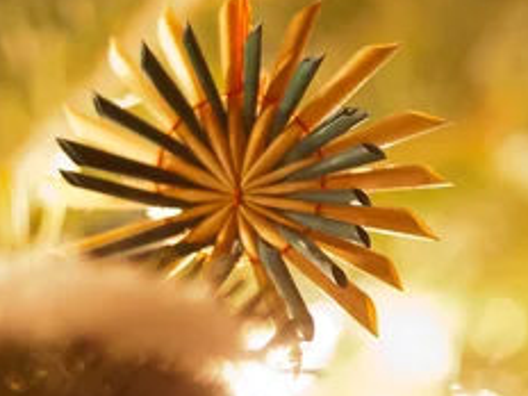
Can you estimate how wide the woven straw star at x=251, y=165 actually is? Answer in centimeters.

5.7

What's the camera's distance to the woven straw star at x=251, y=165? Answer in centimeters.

28.6

